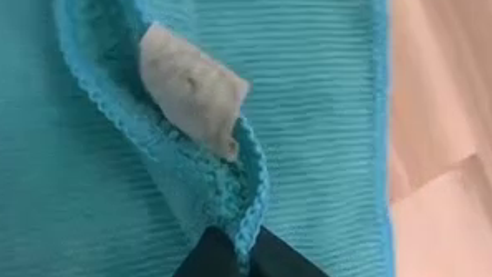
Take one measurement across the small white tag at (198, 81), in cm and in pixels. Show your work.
Real size ≈ 1.7 cm
Edge pixels: (171, 122), (213, 60)
Size in the image = √((213 - 171)² + (122 - 60)²) = 75 px
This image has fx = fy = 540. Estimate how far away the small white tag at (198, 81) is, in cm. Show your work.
Depth = focal length × real size / size in the image = 540 × 1.7 / 75 = 12.2 cm
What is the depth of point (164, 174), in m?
0.126
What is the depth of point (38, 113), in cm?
12.5
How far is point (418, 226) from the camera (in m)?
0.161
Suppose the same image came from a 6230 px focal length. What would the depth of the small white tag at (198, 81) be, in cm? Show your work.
Depth = focal length × real size / size in the image = 6230 × 1.7 / 75 = 141.2 cm
